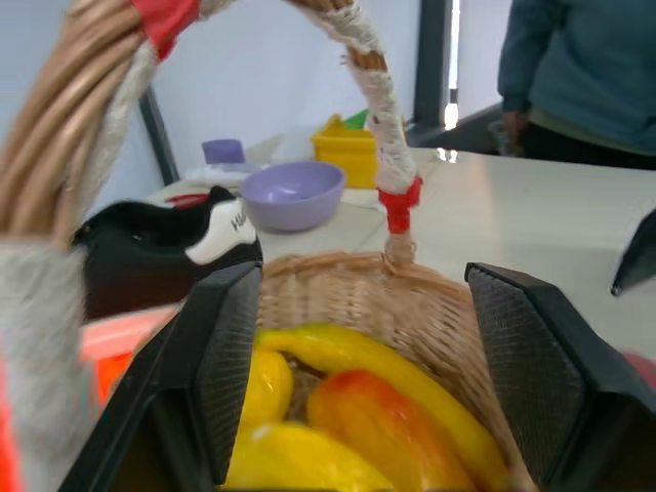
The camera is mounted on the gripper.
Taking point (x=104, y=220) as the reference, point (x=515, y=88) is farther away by 56 centimetres.
